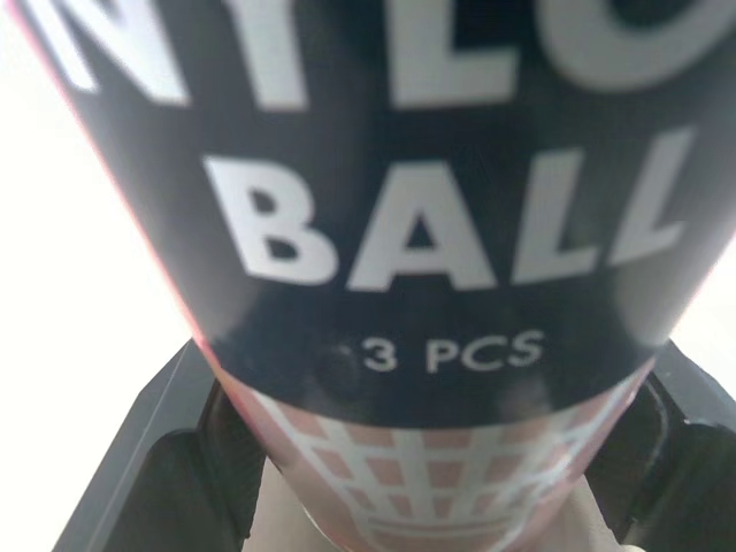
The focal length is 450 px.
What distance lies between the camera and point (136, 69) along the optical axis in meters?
0.04

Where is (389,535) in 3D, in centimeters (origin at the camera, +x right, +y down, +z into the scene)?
(0.3, 3.6, 6.3)

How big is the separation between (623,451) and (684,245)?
3.4 cm

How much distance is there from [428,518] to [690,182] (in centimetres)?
4.9

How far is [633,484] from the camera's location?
6.2 cm

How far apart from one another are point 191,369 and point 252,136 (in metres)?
0.04

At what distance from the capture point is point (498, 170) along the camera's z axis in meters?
0.04

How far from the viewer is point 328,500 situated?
62 mm

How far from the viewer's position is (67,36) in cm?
3.6

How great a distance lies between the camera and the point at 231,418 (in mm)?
63

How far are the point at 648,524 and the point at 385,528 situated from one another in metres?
0.04

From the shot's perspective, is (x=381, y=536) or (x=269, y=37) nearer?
(x=269, y=37)

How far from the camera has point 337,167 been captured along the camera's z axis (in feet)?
0.12

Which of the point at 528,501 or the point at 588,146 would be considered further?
the point at 528,501

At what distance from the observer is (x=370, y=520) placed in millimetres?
61

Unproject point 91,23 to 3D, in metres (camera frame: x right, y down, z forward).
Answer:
(-0.022, -0.020, 0.035)

